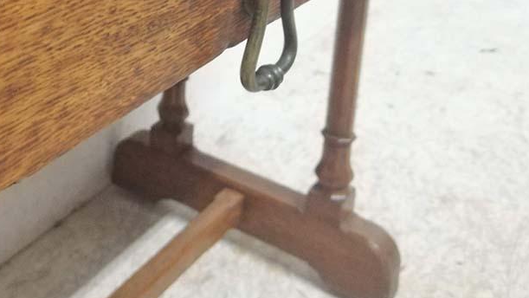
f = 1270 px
Could you estimate how far the shaped wooden foot at (272, 203) is from the camera (metres)? Digits only.
1.64
